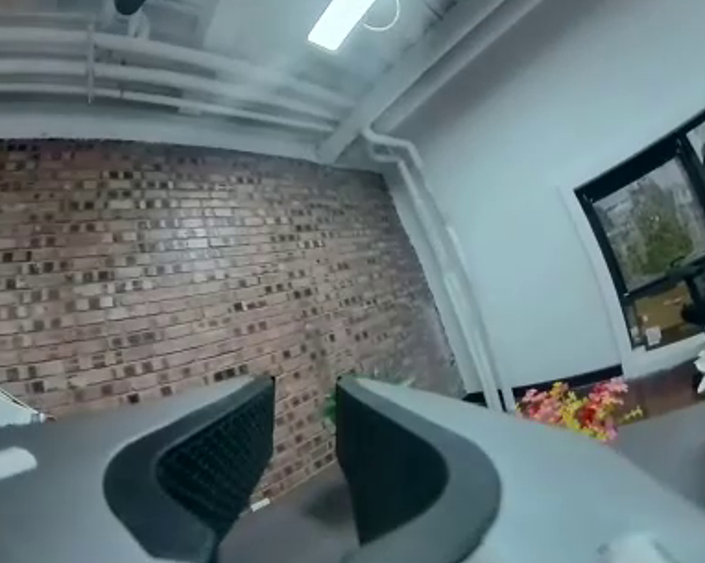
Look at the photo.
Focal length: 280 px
Input: For this image, determine the depth of the surface at column 453, row 311.
(A) 8.1 feet (B) 15.4 feet
Output: (A) 8.1 feet
Input: Length of the straight line joining the surface at column 318, row 368 and the surface at column 286, row 412?
(A) 2.0 feet (B) 1.0 feet (C) 8.2 feet (D) 4.1 feet
Output: (B) 1.0 feet
Input: Tell me the distance from the viewpoint to the surface at column 246, row 226.
(A) 10.5 feet (B) 5.0 feet (C) 2.4 feet
Output: (B) 5.0 feet
